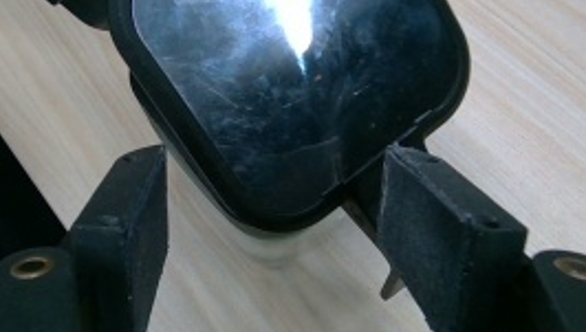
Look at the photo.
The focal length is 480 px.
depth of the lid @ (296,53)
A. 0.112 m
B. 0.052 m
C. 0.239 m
A

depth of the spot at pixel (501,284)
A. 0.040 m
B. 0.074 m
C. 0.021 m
B

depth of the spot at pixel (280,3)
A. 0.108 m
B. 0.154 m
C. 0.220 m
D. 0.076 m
A

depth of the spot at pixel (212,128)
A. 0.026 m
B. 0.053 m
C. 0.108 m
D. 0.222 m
C

